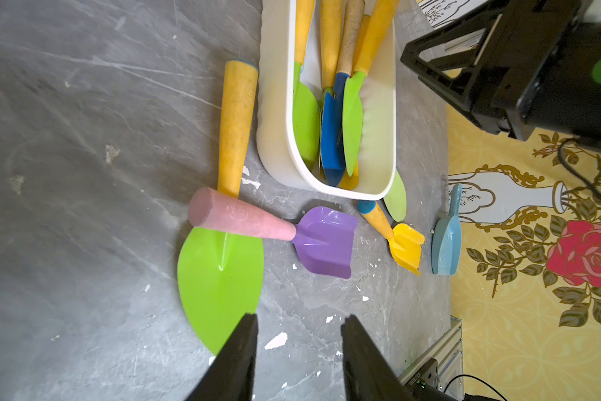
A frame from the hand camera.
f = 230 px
* **the yellow handle seen at 240,75 along-axis offset from fingertips:** 13 centimeters.
* **the purple shovel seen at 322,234 along-axis offset from fingertips:** 16 centimeters.
* **the green blade seen at 352,109 along-axis offset from fingertips:** 22 centimeters.
* **lateral move to align with the purple shovel:** 3 centimeters right.
